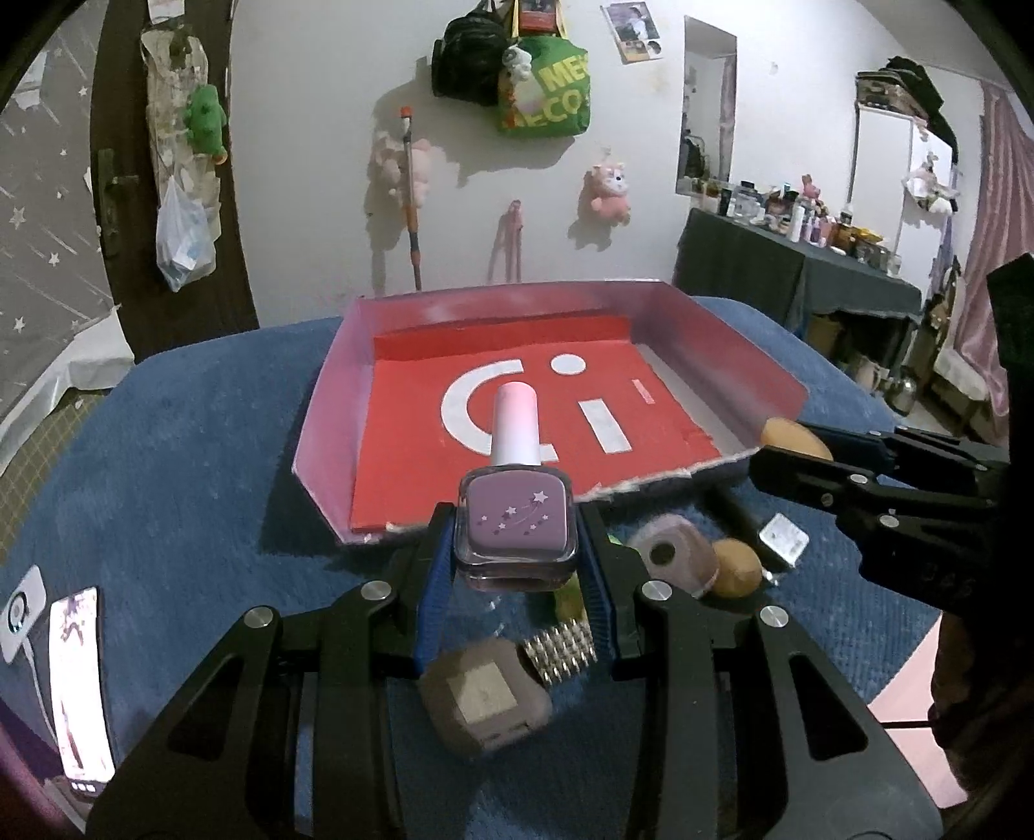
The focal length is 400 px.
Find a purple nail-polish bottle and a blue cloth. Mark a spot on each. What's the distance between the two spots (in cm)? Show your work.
Purple nail-polish bottle: at (515, 514), depth: about 11.1 cm
Blue cloth: at (188, 433), depth: about 27.9 cm
Difference across the image: about 30.1 cm
Depth difference = 27.9 - 11.1 = 16.8 cm
Straight-line distance = sqrt(difference across the image^2 + depth difference^2) = sqrt(30.1^2 + 16.8^2) = 34.5 cm
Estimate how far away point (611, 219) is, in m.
1.375
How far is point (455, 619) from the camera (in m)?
0.177
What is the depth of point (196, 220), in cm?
69.5
